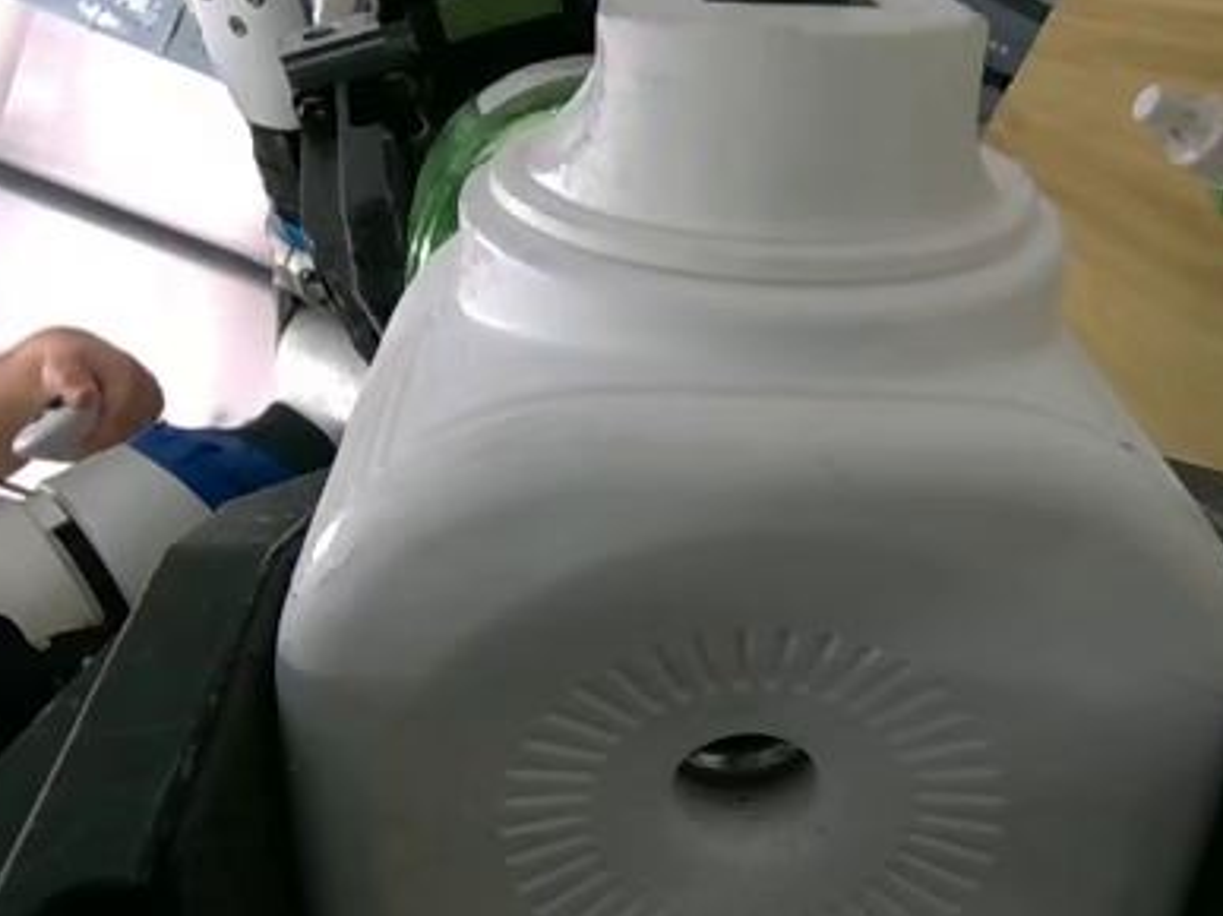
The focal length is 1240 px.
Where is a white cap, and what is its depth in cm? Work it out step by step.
Location: (1215, 137)
Opposite edges: (1181, 166), (1217, 95)
Apparent span = sqrt((1217 - 1181)**2 + (166 - 95)**2) = 80 px
Physical span ~ 2.6 cm
Distance from the camera = focal length * physical span / apparent span = 1240 * 2.6 / 80 = 40.3 cm
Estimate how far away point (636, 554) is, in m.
0.062
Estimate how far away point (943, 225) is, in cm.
6.7
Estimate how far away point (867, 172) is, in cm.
6.4
